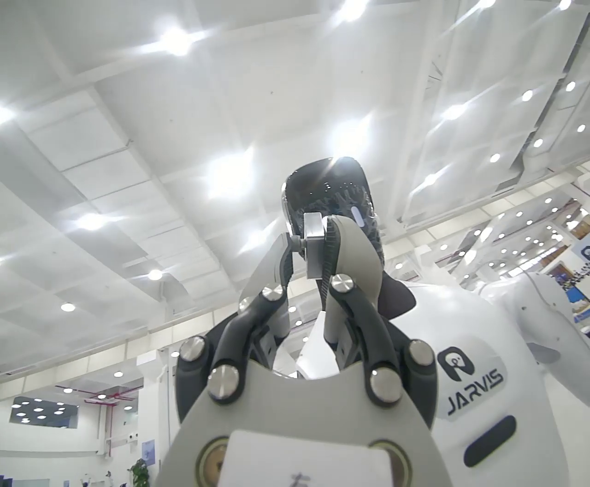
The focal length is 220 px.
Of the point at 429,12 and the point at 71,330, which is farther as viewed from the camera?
the point at 71,330

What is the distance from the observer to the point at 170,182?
12.765ft

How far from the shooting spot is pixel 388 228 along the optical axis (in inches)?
234.60

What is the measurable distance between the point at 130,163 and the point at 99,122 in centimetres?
72.5

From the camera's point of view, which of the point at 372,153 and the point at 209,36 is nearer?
the point at 209,36

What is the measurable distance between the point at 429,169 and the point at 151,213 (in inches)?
227.36

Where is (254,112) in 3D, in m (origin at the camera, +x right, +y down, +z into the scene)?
(-0.761, -1.982, 3.517)

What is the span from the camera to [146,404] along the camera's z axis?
4630mm

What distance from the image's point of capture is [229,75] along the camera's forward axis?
3.15 m

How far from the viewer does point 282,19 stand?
2807 mm

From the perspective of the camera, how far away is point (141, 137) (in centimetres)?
346.3

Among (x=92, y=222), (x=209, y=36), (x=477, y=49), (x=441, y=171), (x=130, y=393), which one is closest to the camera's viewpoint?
(x=209, y=36)

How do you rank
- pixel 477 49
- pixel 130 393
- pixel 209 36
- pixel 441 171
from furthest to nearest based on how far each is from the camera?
pixel 130 393 > pixel 441 171 > pixel 477 49 > pixel 209 36

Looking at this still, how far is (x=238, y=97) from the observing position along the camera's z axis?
3340 mm

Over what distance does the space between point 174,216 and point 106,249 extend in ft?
5.86

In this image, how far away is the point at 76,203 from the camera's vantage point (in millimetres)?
3632

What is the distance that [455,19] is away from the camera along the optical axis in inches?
115.04

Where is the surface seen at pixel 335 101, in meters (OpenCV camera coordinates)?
(0.555, -2.187, 3.593)

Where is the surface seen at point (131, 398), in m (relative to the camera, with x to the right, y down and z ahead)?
(-4.833, 4.610, 5.681)

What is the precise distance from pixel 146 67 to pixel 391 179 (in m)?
4.75

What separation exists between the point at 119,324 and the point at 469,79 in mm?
9196

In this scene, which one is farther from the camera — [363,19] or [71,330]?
[71,330]

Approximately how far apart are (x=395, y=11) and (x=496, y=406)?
4.33 m
